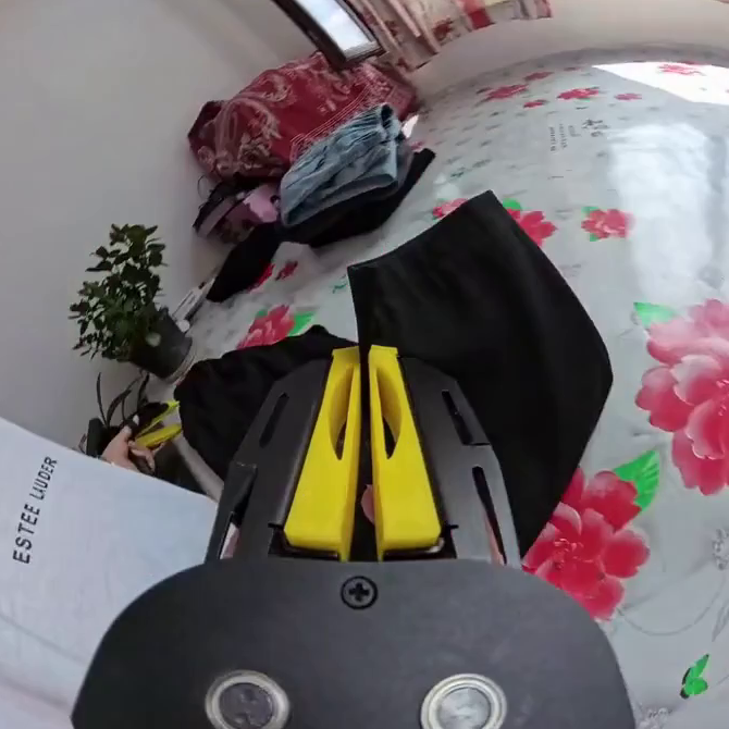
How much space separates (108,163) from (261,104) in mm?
717

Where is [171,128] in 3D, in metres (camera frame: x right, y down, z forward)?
(-0.876, -1.084, 0.974)

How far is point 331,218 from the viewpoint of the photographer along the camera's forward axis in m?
0.654

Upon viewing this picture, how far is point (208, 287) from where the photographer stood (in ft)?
3.845

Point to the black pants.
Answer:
(489, 324)

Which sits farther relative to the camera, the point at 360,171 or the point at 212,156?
the point at 212,156

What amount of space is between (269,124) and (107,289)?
80.5 centimetres

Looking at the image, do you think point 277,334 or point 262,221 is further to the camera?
point 262,221

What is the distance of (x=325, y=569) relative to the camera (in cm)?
4.8

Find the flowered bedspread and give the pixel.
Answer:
(694, 183)

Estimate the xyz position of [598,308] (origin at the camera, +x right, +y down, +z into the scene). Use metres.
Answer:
(0.256, -0.059, 0.273)

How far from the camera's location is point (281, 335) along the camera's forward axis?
60.9 cm

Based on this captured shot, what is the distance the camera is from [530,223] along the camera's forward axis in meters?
0.405

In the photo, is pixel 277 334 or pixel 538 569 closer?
pixel 538 569

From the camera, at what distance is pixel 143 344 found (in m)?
0.687

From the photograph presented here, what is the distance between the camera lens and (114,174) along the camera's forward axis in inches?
34.39

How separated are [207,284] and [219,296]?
26.6cm

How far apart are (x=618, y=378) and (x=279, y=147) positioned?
1.161m

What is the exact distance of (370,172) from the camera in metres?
0.533
